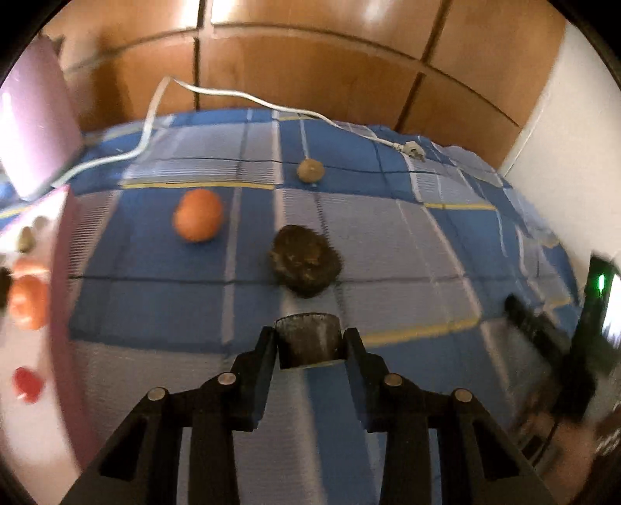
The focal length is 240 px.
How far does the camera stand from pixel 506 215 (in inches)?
12.98

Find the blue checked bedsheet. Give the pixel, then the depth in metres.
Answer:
[155, 303], 0.135 metres

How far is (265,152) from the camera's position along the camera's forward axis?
25.7cm

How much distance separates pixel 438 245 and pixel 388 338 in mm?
130

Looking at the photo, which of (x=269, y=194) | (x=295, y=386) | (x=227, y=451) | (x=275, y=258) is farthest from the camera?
(x=269, y=194)

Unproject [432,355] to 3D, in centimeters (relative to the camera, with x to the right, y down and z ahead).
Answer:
(9.2, 6.3, 15.2)

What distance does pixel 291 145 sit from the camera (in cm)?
27.7

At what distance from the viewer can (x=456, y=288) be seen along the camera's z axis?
0.20 metres

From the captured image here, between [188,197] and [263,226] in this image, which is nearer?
[188,197]

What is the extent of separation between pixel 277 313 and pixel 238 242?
0.07 metres

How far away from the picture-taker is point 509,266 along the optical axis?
24.1 cm

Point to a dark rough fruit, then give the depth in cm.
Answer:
(305, 259), 14.9 cm

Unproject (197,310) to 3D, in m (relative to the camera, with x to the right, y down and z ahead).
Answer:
(-0.071, 0.026, 0.140)

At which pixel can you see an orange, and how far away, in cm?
(199, 215), 15.0 cm

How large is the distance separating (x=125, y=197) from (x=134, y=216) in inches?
1.46

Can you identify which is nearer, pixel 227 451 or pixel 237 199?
pixel 227 451

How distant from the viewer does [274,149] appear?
0.27m

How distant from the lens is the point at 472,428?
1.69 inches

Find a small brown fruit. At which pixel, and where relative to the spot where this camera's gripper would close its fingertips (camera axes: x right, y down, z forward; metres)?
(311, 170), offset (0.003, -0.135, 0.094)

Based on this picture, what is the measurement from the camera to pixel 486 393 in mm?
135

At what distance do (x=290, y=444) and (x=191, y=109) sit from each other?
1.549 feet
